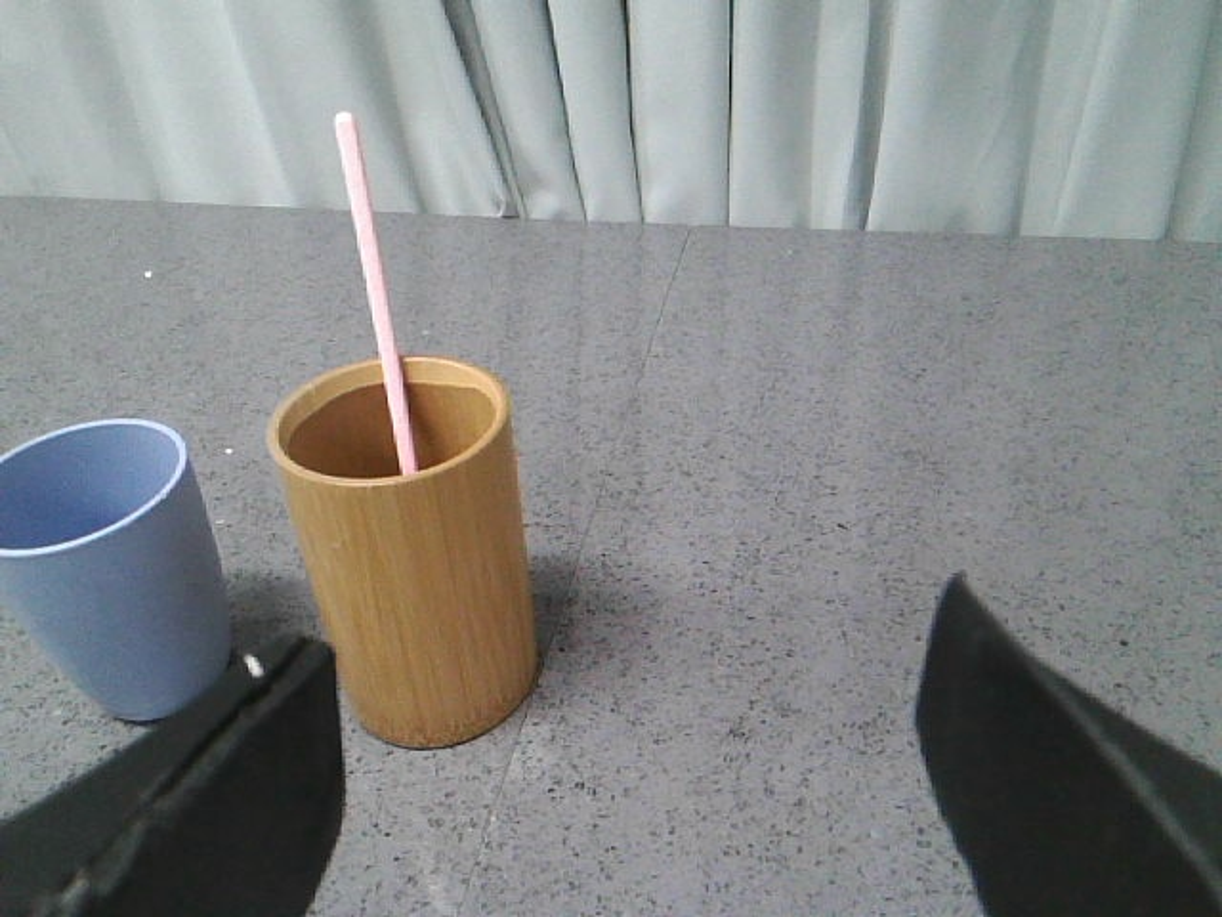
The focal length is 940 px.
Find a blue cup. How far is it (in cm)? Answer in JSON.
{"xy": [111, 581], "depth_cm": 33.0}
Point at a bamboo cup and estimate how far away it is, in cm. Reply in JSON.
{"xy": [417, 554], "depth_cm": 31.2}
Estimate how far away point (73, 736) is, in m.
0.38
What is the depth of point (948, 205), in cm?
72.8
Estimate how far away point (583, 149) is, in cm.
75.7
